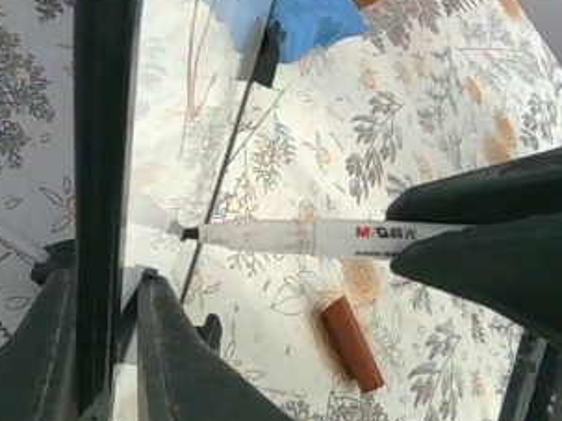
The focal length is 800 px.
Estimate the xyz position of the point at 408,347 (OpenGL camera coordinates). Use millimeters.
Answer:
(60, -68, -415)

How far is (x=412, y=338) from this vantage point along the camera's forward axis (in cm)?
42.1

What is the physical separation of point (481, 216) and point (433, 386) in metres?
0.221

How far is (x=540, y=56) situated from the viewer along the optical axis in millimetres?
751

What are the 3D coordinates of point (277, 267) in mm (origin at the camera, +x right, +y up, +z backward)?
(-3, -25, -361)

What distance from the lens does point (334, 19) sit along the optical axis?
17.11 inches

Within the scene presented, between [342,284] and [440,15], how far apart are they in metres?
0.298

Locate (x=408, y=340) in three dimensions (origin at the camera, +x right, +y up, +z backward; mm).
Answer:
(61, -64, -418)

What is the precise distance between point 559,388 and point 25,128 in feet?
1.211

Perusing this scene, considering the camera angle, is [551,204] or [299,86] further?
[299,86]

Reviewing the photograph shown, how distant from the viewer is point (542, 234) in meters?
0.197

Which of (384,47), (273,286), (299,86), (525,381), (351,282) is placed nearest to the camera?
(273,286)

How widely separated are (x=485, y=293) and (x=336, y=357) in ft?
0.543

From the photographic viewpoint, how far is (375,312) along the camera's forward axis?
0.406 m

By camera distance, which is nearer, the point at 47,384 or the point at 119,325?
the point at 47,384

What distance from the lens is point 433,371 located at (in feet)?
1.387

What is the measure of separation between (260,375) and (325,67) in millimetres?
201

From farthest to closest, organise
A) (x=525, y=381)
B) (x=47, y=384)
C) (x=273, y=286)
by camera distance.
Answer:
1. (x=525, y=381)
2. (x=273, y=286)
3. (x=47, y=384)

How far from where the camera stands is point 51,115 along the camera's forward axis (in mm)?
293

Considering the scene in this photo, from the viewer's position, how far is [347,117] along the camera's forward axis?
0.458 metres

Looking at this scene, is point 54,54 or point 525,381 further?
point 525,381

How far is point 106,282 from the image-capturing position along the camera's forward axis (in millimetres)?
104

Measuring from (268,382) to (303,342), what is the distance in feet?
0.105
